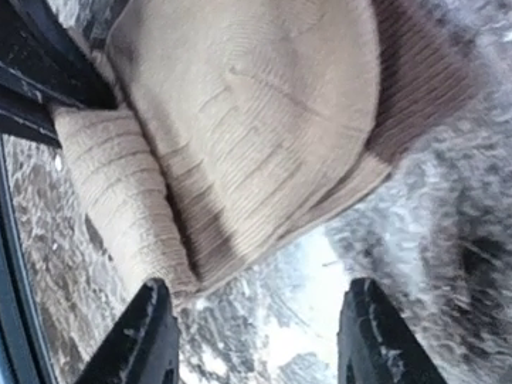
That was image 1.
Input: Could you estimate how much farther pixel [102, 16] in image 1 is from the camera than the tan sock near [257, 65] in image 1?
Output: Around 4.4 cm
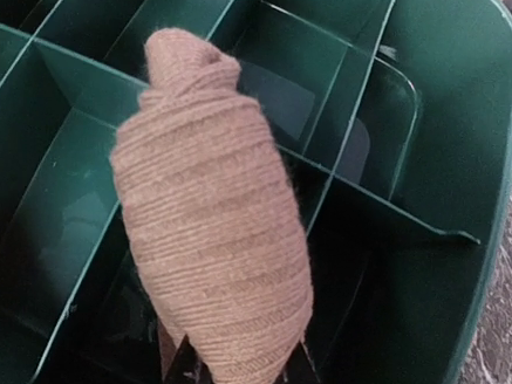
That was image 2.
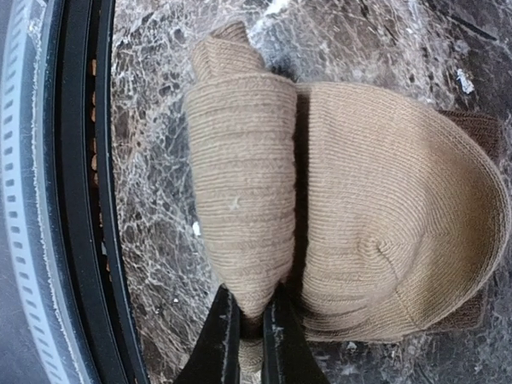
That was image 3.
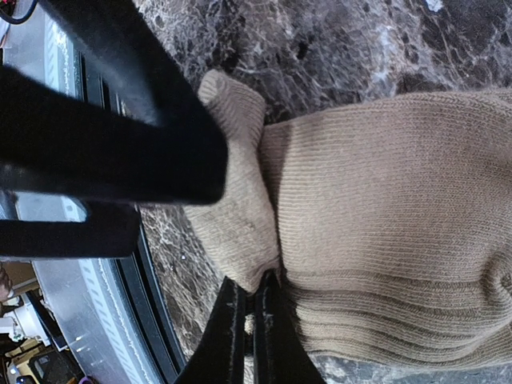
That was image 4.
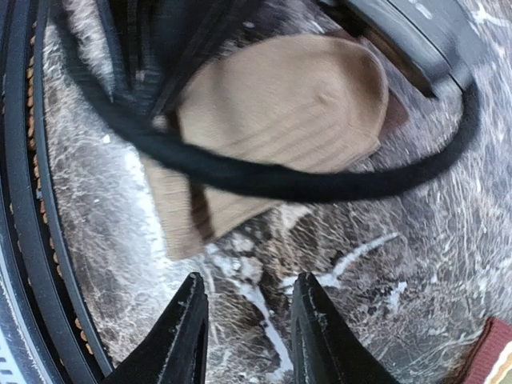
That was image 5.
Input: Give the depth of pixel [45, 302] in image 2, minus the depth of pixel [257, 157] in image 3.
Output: 9.9 cm
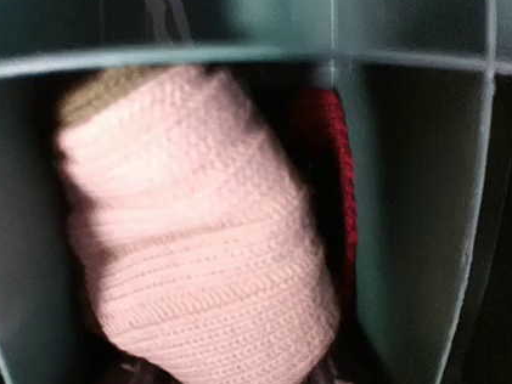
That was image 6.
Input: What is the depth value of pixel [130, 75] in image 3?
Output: Around 11.1 cm
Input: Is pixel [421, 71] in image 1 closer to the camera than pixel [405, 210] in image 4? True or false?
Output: False
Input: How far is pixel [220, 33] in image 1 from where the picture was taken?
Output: Around 11.3 cm
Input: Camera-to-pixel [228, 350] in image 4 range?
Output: Around 4.7 cm
